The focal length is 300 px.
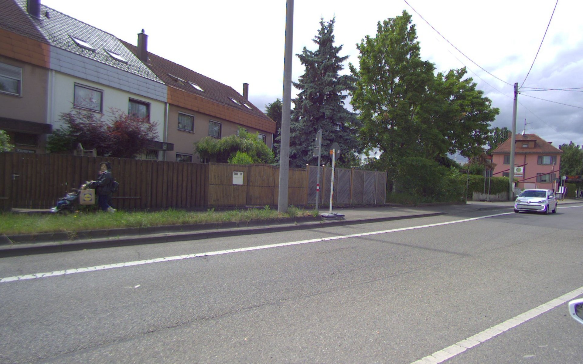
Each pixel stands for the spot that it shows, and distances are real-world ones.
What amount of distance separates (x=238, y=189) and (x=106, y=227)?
19.1 feet

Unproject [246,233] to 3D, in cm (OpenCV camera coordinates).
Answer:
(-131, 131, 832)

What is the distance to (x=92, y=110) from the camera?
15.5 metres

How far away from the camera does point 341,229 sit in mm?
9462

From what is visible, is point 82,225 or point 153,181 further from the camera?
point 153,181

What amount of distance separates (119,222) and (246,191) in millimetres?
5779

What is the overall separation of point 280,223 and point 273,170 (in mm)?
4006

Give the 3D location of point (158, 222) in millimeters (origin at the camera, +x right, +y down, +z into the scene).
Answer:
(-3424, 936, 7576)

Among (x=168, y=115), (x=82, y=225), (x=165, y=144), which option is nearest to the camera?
(x=82, y=225)

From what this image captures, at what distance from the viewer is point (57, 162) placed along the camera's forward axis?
905 cm

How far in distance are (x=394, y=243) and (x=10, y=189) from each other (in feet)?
35.2

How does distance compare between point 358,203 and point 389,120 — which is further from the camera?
point 389,120

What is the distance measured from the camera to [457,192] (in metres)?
24.1

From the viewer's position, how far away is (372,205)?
16.0 metres

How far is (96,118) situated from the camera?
13.3 meters

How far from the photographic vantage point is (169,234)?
7303 millimetres

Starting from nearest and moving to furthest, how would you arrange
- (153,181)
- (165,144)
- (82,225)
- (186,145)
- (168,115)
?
(82,225) < (153,181) < (165,144) < (168,115) < (186,145)

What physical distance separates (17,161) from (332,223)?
31.7ft

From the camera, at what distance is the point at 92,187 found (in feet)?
27.7

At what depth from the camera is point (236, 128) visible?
25589 mm

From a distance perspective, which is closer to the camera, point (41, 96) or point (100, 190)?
point (100, 190)

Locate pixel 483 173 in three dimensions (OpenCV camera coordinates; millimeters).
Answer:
(17914, -919, 28212)

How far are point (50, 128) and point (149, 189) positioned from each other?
24.1 ft
